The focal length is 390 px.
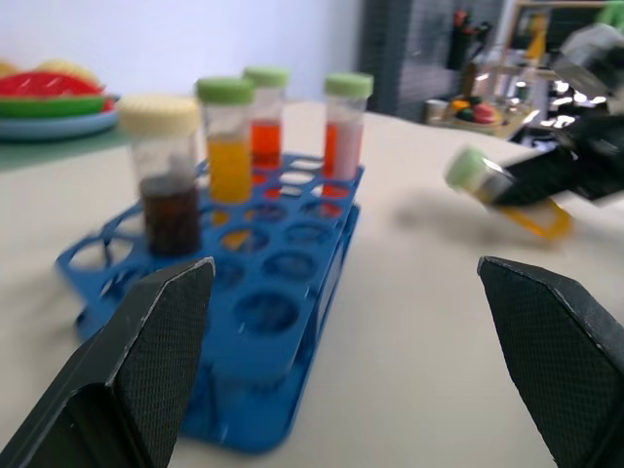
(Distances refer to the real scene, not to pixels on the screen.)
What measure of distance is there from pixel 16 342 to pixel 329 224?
0.593 ft

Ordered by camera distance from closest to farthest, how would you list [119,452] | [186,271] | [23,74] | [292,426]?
[119,452] → [186,271] → [292,426] → [23,74]

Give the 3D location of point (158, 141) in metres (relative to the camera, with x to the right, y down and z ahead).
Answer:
(-0.068, -0.041, 0.169)

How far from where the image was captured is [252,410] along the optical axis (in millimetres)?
168

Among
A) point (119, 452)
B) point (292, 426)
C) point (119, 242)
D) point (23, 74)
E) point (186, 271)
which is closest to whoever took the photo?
point (119, 452)

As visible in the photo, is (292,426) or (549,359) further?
(292,426)

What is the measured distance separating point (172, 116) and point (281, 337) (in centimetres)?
10.5

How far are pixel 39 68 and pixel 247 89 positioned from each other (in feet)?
1.574

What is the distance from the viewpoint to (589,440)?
0.062m

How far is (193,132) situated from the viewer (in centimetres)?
17.8

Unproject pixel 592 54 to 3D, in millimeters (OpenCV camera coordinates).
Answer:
(186, -122, 254)

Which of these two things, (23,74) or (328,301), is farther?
(23,74)

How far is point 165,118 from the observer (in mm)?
164

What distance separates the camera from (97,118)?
49.0 cm

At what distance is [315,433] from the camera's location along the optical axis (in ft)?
0.545

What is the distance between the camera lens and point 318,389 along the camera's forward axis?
0.186 meters

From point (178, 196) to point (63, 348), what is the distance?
101 mm

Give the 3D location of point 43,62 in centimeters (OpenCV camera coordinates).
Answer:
(-41.4, -26.7, 58.5)

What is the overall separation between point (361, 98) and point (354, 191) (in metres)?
0.068

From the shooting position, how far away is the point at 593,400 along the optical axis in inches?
2.42

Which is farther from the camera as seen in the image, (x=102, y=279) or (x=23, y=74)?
(x=23, y=74)

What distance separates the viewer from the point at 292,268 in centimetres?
20.4

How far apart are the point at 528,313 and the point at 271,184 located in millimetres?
232
